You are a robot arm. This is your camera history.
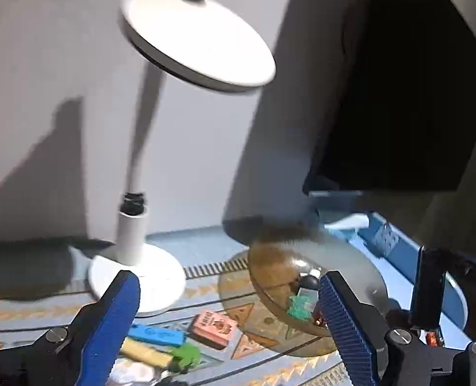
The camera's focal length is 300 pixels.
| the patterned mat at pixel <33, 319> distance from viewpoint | 13 inches |
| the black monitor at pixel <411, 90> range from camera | 22 inches |
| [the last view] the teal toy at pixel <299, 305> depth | 18 inches |
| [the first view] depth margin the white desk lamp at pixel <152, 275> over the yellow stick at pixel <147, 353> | 5 inches |
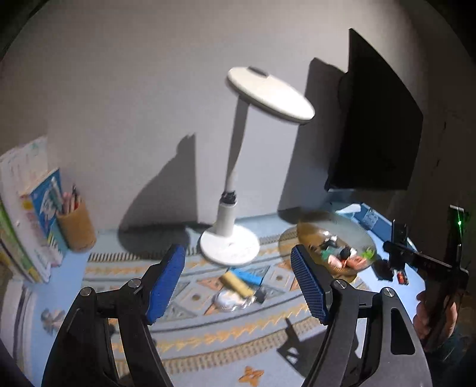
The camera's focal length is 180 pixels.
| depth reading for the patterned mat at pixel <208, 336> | 10 inches |
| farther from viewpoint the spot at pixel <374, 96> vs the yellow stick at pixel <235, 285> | the spot at pixel <374, 96> |
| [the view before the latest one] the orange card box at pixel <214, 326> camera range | 16 inches |
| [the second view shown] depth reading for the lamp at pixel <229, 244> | 18 inches |
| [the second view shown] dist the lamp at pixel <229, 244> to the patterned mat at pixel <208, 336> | 10 inches |
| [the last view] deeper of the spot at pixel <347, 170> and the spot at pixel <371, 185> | the spot at pixel <371, 185> |
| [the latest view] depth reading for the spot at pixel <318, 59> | 16 inches |
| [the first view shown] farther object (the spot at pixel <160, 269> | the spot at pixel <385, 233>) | the spot at pixel <385, 233> |
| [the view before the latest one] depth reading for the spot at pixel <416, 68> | 21 inches |
